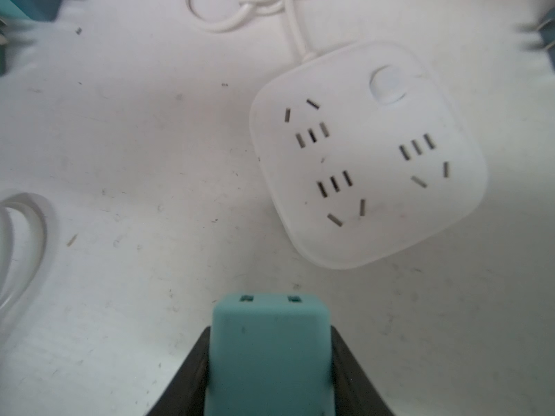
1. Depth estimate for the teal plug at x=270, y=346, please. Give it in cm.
The camera is separated from the teal plug at x=270, y=346 by 7.5 cm.
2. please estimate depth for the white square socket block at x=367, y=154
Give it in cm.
The range from the camera to the white square socket block at x=367, y=154 is 11.1 cm.
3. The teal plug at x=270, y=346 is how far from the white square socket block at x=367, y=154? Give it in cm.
A string stretched from the white square socket block at x=367, y=154 to the teal plug at x=270, y=346 would measure 8.7 cm.
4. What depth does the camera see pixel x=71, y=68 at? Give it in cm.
The estimated depth of pixel x=71, y=68 from the camera is 15.8 cm.
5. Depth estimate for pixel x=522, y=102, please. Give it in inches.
Pixel x=522, y=102 lies at roughly 5.8 in from the camera.
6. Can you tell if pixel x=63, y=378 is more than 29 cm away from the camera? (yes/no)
No
